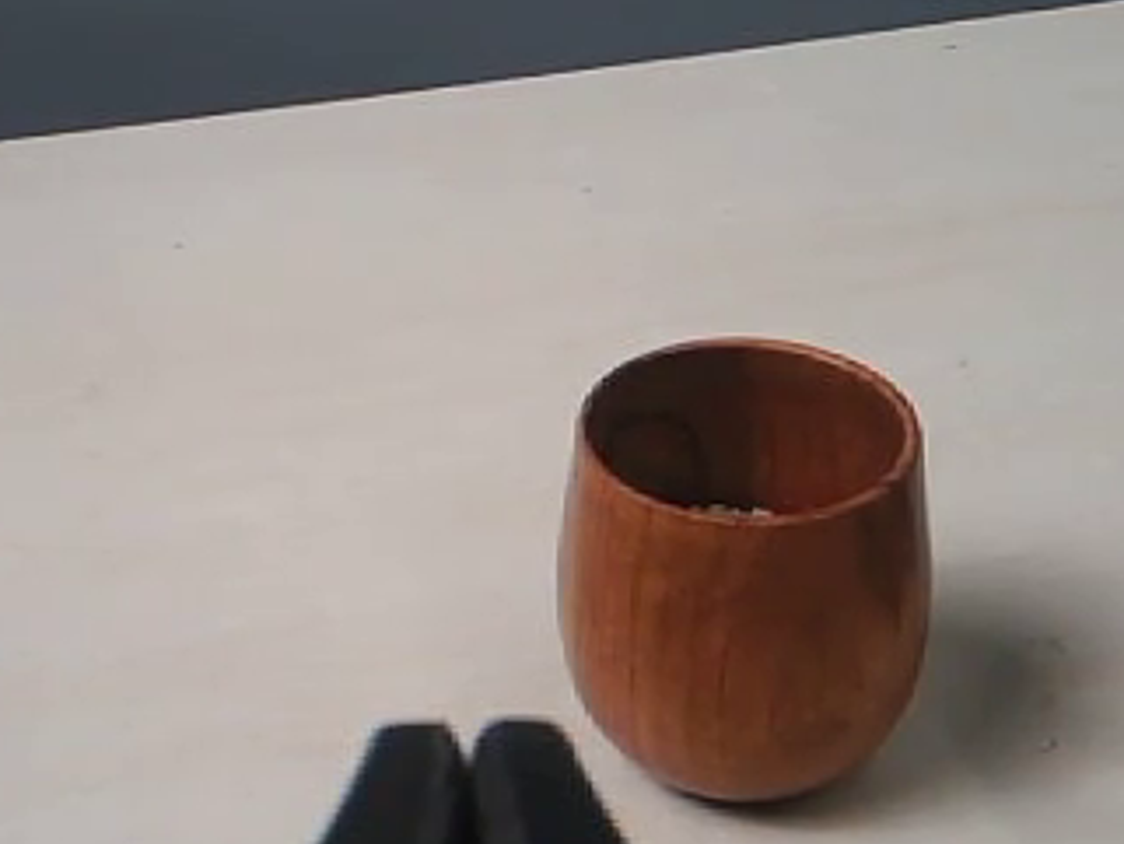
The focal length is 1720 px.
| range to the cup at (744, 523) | 0.31 metres |
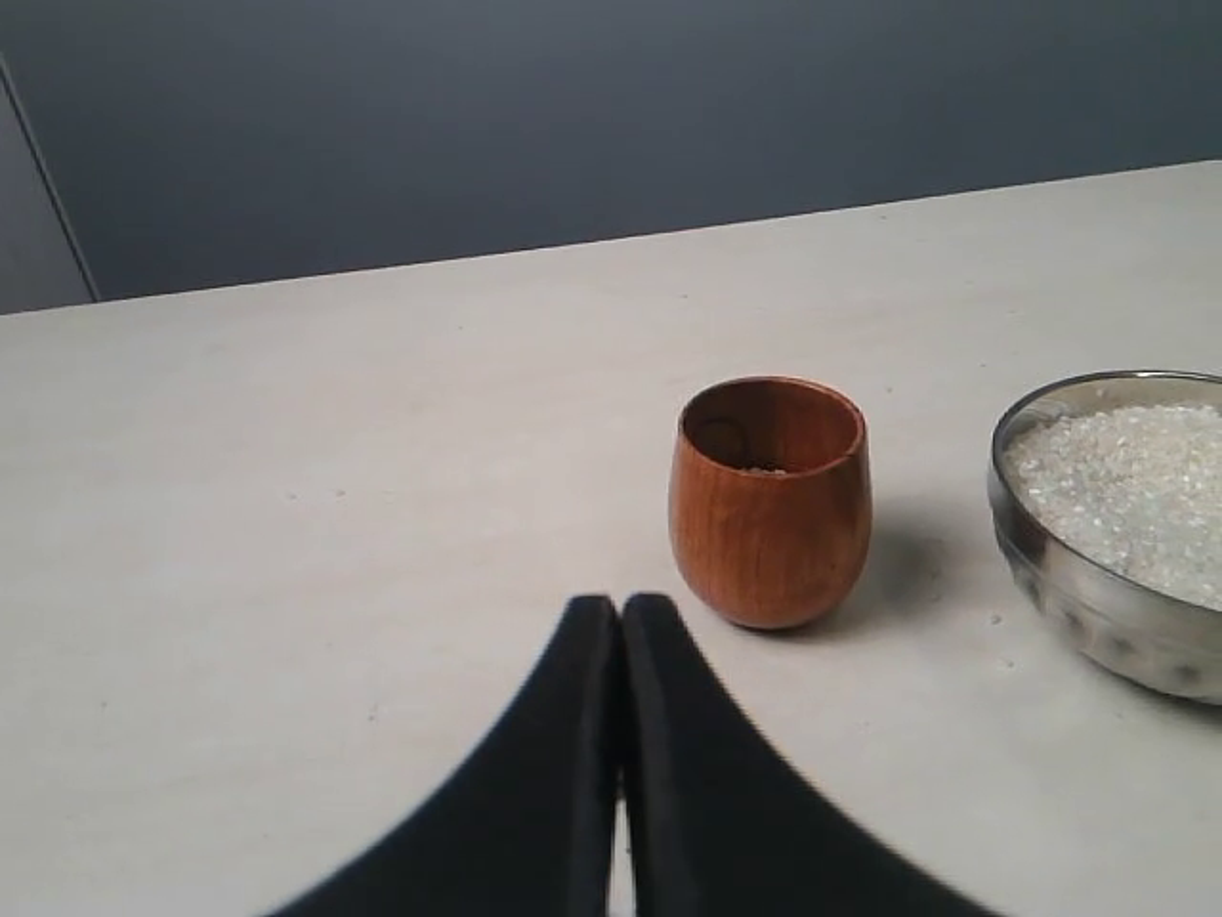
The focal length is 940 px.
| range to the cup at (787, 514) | 0.32 metres |
